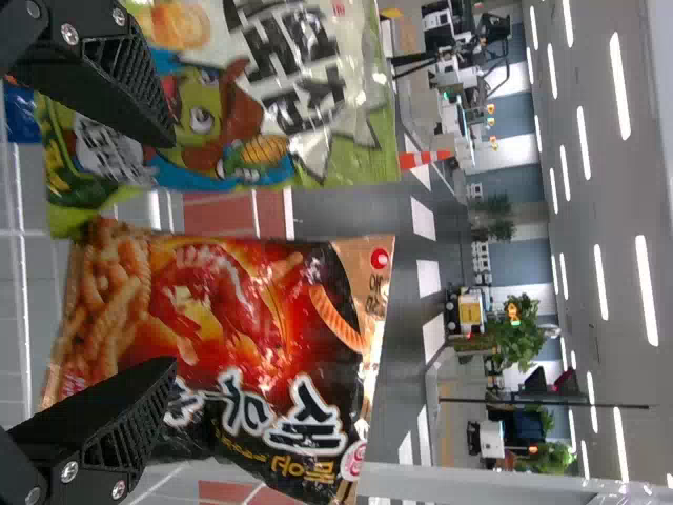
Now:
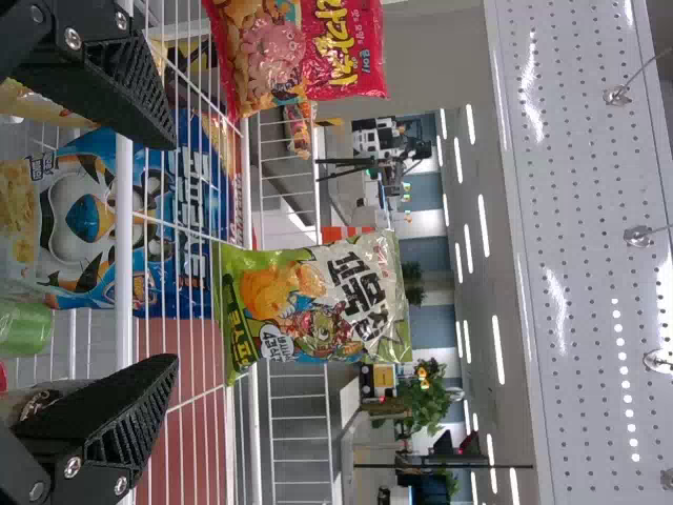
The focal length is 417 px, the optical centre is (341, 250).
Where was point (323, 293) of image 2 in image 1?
[202, 42]
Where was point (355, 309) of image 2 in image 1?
[270, 72]
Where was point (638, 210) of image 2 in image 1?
out of view
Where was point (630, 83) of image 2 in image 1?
out of view
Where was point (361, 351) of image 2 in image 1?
[285, 159]
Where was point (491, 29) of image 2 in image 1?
out of view
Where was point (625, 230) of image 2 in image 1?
out of view
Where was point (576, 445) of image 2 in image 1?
out of view
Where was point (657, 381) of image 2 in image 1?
out of view
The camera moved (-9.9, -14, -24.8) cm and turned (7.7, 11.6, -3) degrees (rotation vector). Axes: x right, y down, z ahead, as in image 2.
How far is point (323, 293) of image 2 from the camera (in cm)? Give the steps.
Match in image 1: (202, 42)
Lens distortion: small
With the camera's turn undone = (202, 42) rotated by (-7.7, -11.6, 3) degrees = (122, 84)
Parallax in y = 84 - 293 = -209 px
Pixels from centre = 84 - 250 = -166 px
Depth = (focal length * move down - pixels from centre * move ahead) / parallax = (417 * (-14) - (-166) * (-24.8)) / (-209) = (-5838 - 4116.8) / (-209) = -9954.8 / (-209) = 47.6 cm
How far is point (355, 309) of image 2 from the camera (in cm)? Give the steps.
Match in image 1: (270, 72)
Lens distortion: small
With the camera's turn undone = (270, 72) rotated by (-7.7, -11.6, 3) degrees = (193, 122)
Parallax in y = 122 - 309 = -187 px
Pixels from centre = 122 - 250 = -128 px
Depth = (focal length * move down - pixels from centre * move ahead) / parallax = (417 * (-14) - (-128) * (-24.8)) / (-187) = (-5838 - 3174.4) / (-187) = -9012.4 / (-187) = 48.2 cm
